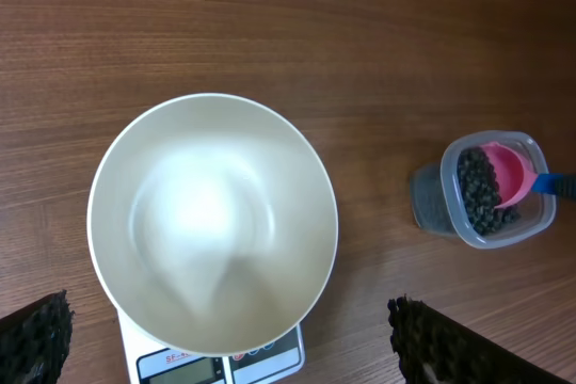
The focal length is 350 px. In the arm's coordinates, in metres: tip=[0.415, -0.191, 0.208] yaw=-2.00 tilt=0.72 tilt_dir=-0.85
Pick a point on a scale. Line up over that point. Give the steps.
Scale: pixel (159, 366)
Going straight down, the gripper lands at: (159, 279)
Gap right in the image ≈ 0.007 m
Gap up in the image ≈ -0.067 m
Image right, in the arm's axes = (cos(yaw), sin(yaw)) = (cos(-2.00), sin(-2.00)) = (-0.416, -0.909)
Image up, in the arm's axes = (-sin(yaw), cos(yaw)) = (0.909, -0.416)
Move = gap right · image right + gap up · image up = 0.007 · (-0.416, -0.909) + (-0.067) · (0.909, -0.416) = (-0.064, 0.022) m
Goal = tip + move = (0.415, -0.191) + (-0.064, 0.022) = (0.351, -0.169) m
Length of the move = √((-0.064)² + 0.022²) = 0.068 m
Lined up before the move (within 0.02 m)? 0.068 ≥ 0.02, so no
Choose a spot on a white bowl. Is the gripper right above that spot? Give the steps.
White bowl: pixel (213, 219)
Going straight down, the gripper lands at: (159, 279)
Gap right in the image ≈ 0.044 m
Gap up in the image ≈ 0.049 m
Image right, in the arm's axes = (cos(yaw), sin(yaw)) = (cos(-2.00), sin(-2.00)) = (-0.416, -0.909)
Image up, in the arm's axes = (-sin(yaw), cos(yaw)) = (0.909, -0.416)
Move = gap right · image right + gap up · image up = 0.044 · (-0.416, -0.909) + 0.049 · (0.909, -0.416) = (0.026, -0.060) m
Goal = tip + move = (0.415, -0.191) + (0.026, -0.060) = (0.441, -0.251) m
Length of the move = √(0.026² + (-0.060)²) = 0.065 m
Lined up (within 0.02 m)? 0.065 ≥ 0.02, so no
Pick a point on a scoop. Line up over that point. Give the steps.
Scoop: pixel (517, 179)
Going straight down, the gripper lands at: (159, 279)
Gap right in the image ≈ 0.387 m
Gap up in the image ≈ 0.106 m
Image right, in the arm's axes = (cos(yaw), sin(yaw)) = (cos(-2.00), sin(-2.00)) = (-0.416, -0.909)
Image up, in the arm's axes = (-sin(yaw), cos(yaw)) = (0.909, -0.416)
Move = gap right · image right + gap up · image up = 0.387 · (-0.416, -0.909) + 0.106 · (0.909, -0.416) = (-0.065, -0.396) m
Goal = tip + move = (0.415, -0.191) + (-0.065, -0.396) = (0.350, -0.587) m
Length of the move = √((-0.065)² + (-0.396)²) = 0.401 m
Lined up before the move (within 0.02 m)? 0.401 ≥ 0.02, so no
